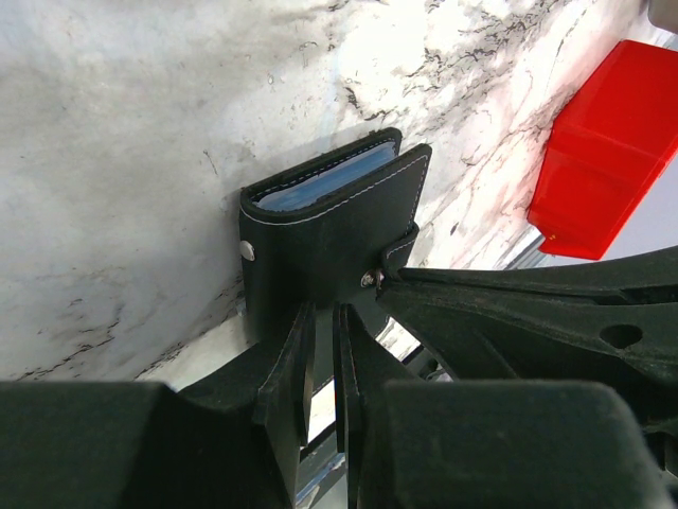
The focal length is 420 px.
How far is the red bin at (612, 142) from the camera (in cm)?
29.4
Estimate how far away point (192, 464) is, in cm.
4.3
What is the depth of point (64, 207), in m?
0.083
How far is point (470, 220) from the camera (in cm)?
29.2
